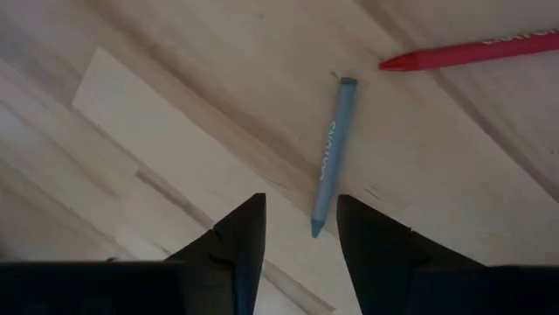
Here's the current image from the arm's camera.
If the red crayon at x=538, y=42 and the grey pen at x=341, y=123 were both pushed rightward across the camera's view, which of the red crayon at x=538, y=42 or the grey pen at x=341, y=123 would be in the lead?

the red crayon

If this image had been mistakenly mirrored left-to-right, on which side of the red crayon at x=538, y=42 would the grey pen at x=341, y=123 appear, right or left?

right

